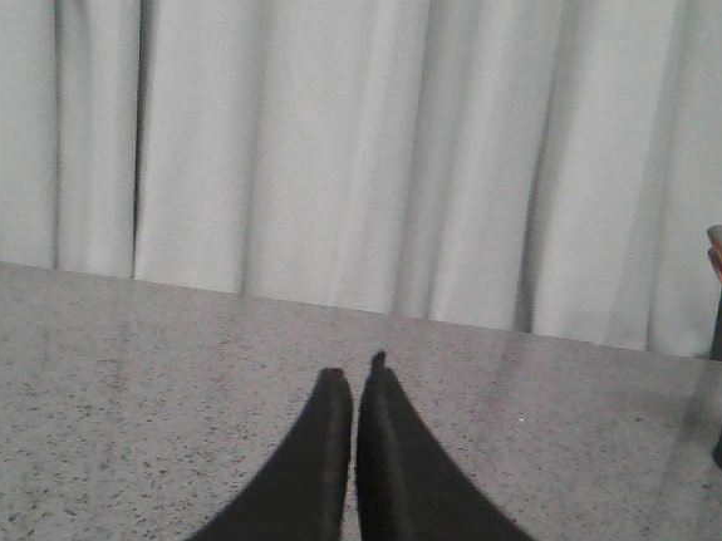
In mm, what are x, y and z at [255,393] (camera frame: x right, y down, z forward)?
(-74, 86, 438)

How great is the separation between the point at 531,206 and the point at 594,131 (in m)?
0.099

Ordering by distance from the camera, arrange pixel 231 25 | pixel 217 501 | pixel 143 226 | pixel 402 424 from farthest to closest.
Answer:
pixel 143 226 > pixel 231 25 > pixel 217 501 > pixel 402 424

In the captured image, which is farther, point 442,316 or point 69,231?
point 442,316

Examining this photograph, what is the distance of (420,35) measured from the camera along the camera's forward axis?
561 millimetres

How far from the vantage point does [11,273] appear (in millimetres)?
582

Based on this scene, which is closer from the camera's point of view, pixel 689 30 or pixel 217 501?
pixel 217 501

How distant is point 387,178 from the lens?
59.9cm

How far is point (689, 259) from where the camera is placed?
702 millimetres

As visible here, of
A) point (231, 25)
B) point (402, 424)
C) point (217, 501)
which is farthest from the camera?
point (231, 25)

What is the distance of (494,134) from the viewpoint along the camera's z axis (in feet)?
2.000

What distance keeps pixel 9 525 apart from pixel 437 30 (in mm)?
514

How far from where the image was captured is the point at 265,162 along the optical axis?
62.0 centimetres

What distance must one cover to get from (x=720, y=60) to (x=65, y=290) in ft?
2.241

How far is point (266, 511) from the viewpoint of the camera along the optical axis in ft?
0.230

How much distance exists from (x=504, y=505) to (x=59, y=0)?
55.2cm

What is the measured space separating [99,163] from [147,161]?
0.145 ft

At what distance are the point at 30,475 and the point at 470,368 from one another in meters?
0.350

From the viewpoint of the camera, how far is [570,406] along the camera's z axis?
1.683 feet

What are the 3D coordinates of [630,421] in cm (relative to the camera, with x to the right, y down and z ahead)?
(21.4, 11.9, 50.3)

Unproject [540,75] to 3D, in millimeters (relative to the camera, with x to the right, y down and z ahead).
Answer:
(180, -195, 613)

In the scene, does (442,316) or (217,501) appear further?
(442,316)

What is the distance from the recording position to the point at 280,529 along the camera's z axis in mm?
67
